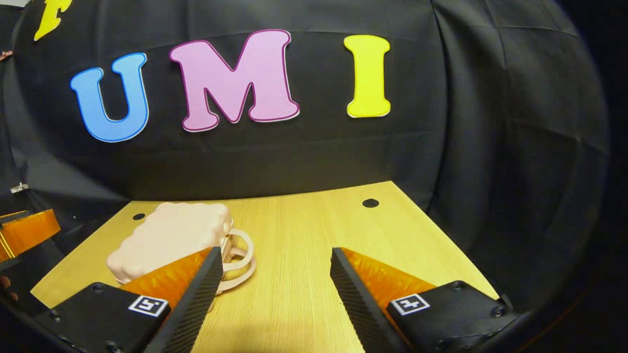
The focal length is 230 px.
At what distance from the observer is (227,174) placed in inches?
28.51

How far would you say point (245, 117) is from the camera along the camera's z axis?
62.1 cm

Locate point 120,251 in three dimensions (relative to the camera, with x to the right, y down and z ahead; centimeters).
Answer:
(-36.5, 19.0, 30.6)

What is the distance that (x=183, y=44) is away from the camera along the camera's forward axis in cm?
45.4

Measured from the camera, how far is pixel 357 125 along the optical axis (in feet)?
2.391

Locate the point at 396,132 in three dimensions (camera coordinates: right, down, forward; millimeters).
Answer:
(306, -170, 780)

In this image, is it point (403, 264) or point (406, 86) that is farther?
point (406, 86)

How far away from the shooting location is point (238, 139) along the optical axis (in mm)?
655

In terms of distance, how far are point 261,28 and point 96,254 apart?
94.0cm

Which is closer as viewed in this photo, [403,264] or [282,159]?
[403,264]

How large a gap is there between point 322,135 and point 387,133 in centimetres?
24.3

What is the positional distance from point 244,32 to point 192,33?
15.3 centimetres

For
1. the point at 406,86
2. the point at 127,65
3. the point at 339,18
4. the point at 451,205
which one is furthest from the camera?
the point at 451,205

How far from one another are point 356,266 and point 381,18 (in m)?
0.815

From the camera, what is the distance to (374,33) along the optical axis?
1.934 feet

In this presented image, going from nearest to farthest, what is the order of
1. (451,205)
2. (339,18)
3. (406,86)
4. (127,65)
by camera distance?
1. (127,65)
2. (339,18)
3. (406,86)
4. (451,205)

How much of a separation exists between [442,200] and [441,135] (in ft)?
1.053

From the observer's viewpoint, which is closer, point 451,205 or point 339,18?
point 339,18

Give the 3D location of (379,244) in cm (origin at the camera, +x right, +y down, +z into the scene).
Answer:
(18.1, 20.7, 56.5)

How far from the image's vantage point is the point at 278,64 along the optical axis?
567mm

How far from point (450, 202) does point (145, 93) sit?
1233 millimetres

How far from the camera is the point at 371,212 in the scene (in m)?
0.712

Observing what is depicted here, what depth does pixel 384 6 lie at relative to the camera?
1.792ft
